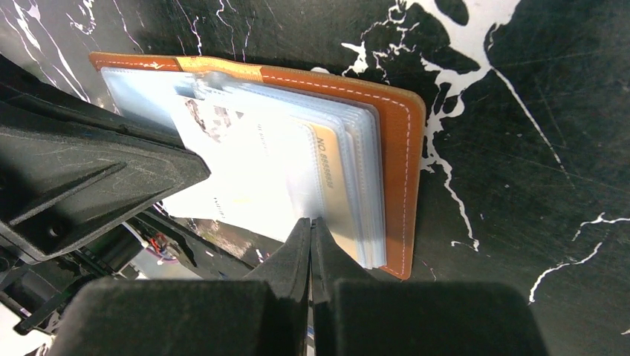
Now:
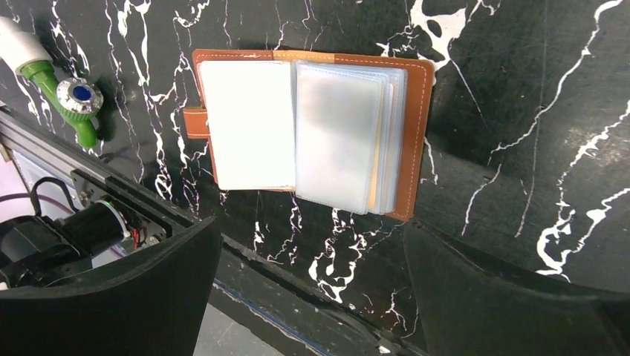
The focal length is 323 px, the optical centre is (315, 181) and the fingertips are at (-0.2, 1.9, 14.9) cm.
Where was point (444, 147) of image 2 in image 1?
[487, 208]
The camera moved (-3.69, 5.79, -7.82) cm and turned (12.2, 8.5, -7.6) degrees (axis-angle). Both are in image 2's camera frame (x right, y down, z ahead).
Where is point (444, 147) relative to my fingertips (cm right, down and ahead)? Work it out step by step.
Match in image 1: (487, 208)
Lens distortion: small
Without the rotation = (487, 208) rotated by (-12.2, -8.5, 7.6) degrees = (427, 295)
Disparity in y = 295 − 147 = 148 px
Pixels from centre = 295 − 181 = 114 px
Depth = (focal length × move down − pixels from centre × move ahead) / disparity = (323 × 5.79 − 114 × (-7.82)) / 148 = (1870.17 − (-891.48)) / 148 = 2761.65 / 148 = 18.7 cm
Right of the camera = (x − centre x) × depth / focal length = (444 − 315) × 18.7 / 323 = 7.5 cm
Down from the camera = (y − centre y) × depth / focal length = (147 − 181) × 18.7 / 323 = -2.0 cm
From the fingertips = (right, down, depth) − fingertips = (7.5, -2.0, 18.7) − (-0.2, 1.9, 14.9) = (7.7, -3.9, 3.8) cm
Would closing now pinch that exact spot? no
